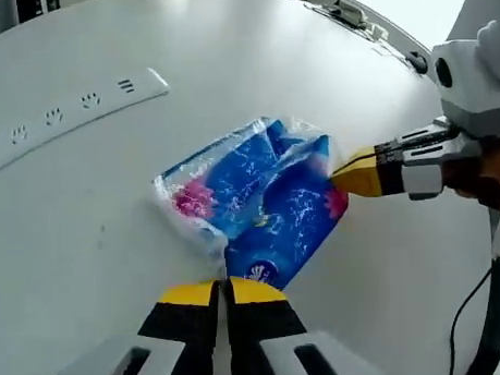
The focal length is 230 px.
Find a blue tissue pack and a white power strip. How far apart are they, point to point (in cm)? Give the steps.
Blue tissue pack: pixel (253, 198), depth ≈ 14.6 cm
White power strip: pixel (64, 117), depth ≈ 17.5 cm
Gap in the image plane ≈ 18.2 cm
Depth gap = 17.5 - 14.6 = 2.9 cm
Total distance = √(gap in the image plane² + depth gap²) = √(18.2² + 2.9²) = 18.4 cm
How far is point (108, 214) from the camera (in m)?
0.136
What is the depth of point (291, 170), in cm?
15.8
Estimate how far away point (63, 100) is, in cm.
18.7
